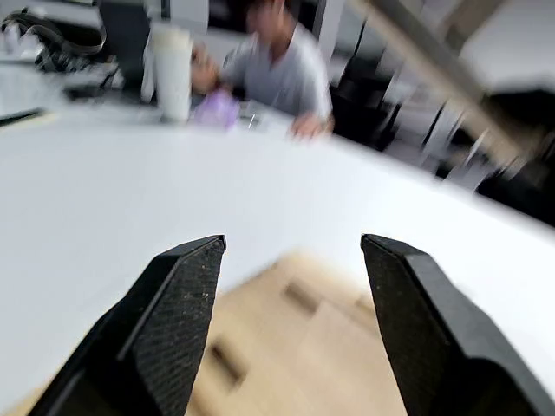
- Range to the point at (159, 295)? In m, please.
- Approx. 0.059 m
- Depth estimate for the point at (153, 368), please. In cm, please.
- Approx. 5.6 cm
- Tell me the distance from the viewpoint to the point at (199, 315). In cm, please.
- Approx. 8.0 cm
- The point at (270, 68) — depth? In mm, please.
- Approx. 1025 mm
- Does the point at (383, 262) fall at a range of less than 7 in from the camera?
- Yes
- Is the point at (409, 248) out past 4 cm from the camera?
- Yes
